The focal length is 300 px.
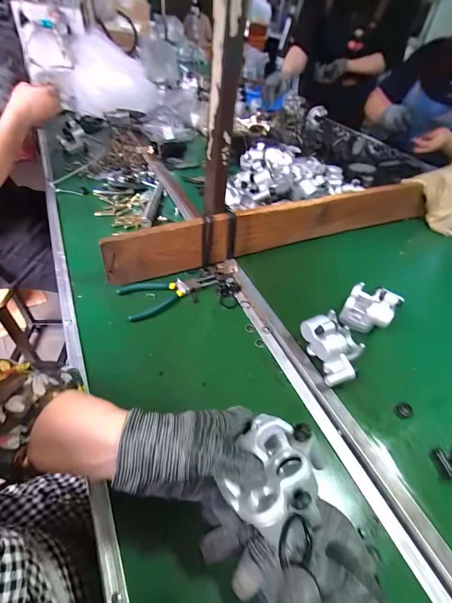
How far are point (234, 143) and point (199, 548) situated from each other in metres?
0.897

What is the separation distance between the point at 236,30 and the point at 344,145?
25.02 inches

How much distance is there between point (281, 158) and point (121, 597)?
73.3 cm

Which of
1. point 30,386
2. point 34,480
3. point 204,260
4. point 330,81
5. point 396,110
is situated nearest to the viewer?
point 30,386

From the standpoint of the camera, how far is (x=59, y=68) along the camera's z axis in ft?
3.881

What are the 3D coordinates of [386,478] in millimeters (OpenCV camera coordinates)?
(182, 201, 343)

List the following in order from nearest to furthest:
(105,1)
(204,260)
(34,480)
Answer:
1. (34,480)
2. (204,260)
3. (105,1)

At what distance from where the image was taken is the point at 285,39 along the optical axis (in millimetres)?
1180

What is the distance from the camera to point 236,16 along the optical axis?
1.107 ft

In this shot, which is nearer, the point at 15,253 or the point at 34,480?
the point at 34,480

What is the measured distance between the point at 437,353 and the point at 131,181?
29.71 inches

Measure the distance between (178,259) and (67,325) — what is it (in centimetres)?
20.1

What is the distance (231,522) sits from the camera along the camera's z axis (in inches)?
9.82

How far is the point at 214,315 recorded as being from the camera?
0.489 m

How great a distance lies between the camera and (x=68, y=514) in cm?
37.2

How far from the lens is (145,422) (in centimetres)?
22.5

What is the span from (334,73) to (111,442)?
5.016ft

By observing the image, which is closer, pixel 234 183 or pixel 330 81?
pixel 234 183

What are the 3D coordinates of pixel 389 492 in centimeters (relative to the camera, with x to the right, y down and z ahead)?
(18.0, 21.0, 33.3)

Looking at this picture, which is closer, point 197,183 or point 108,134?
point 197,183

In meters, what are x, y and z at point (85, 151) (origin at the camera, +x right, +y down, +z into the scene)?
(-0.396, -0.422, 0.852)

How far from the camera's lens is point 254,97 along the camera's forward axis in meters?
1.432

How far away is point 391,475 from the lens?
345mm
